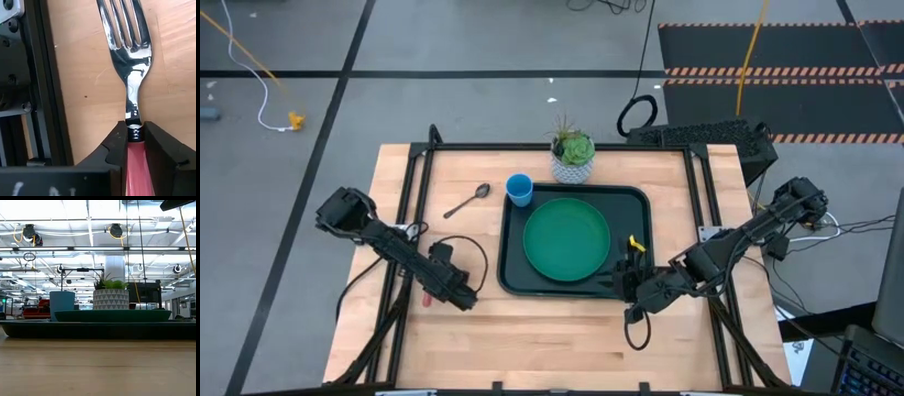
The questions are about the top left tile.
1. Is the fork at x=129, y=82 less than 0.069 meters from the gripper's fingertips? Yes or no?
Yes
